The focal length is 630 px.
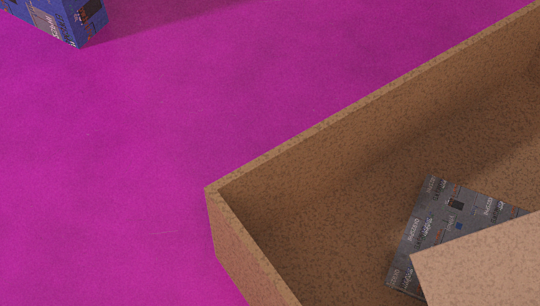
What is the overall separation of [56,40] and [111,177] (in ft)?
0.68

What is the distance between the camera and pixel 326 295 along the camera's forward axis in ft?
1.80

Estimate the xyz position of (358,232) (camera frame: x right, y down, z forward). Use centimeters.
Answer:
(8.2, 7.3, 58.4)

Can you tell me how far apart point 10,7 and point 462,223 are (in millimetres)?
556

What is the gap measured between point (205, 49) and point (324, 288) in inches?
12.28

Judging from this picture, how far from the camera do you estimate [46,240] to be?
0.58 meters

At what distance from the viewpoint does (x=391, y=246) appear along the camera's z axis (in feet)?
1.89

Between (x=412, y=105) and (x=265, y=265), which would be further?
(x=412, y=105)

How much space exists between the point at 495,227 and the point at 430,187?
14.9cm

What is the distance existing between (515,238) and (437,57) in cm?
17.8

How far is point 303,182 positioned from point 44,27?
0.38m

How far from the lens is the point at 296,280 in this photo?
21.98 inches

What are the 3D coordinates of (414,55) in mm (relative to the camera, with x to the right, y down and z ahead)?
(164, -110, 713)

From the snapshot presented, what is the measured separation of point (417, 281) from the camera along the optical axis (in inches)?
21.54

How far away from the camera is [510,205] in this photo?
59.0cm

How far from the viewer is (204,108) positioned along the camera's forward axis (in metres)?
0.67

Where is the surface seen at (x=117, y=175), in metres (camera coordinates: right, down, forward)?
(-0.150, 0.022, 0.624)

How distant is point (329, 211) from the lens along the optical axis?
0.60 meters

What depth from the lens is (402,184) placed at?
2.013ft
